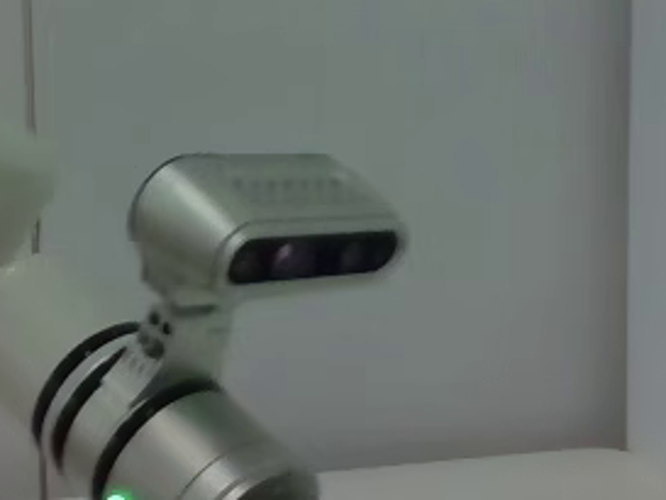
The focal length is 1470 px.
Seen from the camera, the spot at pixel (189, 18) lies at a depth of 80cm.
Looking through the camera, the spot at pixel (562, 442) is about 90cm away.
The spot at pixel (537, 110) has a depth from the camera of 86cm.
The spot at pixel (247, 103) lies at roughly 82cm from the camera.
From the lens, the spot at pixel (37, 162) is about 53cm away.
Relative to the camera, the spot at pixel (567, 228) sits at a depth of 88cm.
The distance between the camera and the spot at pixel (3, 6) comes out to 78cm.
